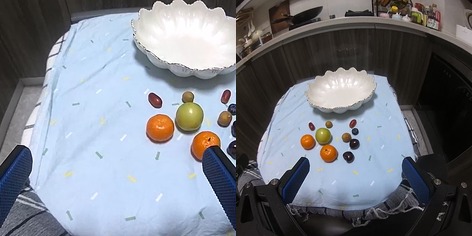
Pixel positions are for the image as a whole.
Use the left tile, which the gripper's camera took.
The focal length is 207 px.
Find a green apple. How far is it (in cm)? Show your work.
Position in the image: (188, 116)
Opposite edges: (184, 131), (194, 102)
Size in the image = sqrt((194 - 184)**2 + (131 - 102)**2) = 31 px
Real size ~ 5.1 cm
Depth = focal length * real size / size in the image = 207 * 5.1 / 31 = 34.1 cm
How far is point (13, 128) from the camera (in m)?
0.952
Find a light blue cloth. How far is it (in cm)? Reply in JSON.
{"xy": [106, 139], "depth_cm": 35.0}
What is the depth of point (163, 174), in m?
0.296
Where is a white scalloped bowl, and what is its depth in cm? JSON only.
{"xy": [192, 41], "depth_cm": 50.9}
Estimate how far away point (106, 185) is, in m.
0.294
